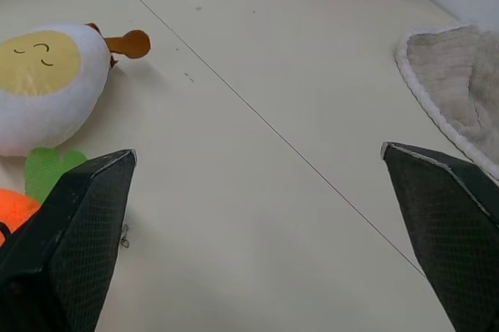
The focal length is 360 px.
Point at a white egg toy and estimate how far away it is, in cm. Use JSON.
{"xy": [33, 90], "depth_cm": 19.1}
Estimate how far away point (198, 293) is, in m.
0.20
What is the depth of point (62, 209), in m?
0.07
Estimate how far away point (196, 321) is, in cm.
18.7
